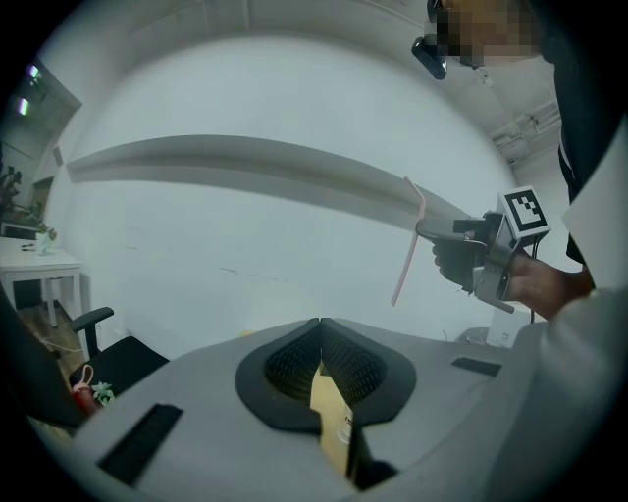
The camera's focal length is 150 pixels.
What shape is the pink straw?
It is a long, thin tube with a bend near the top.

Not the pixel distance, the real one: how far is the spot at pixel (260, 230) from the straw seen at (409, 256)?
Around 76.0cm

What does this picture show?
A fisheye view of a white-walled room with a long shelf, a black chair and a white table on the left, and a person on the right using a hand-held gripper to hold a pink bent straw.

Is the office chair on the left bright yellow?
No, it's black.

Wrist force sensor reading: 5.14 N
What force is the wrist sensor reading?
5.14 N

Can you tell me which is farther away, the spot at pixel (211, 145) or the straw seen at (409, 256)?
The straw seen at (409, 256)

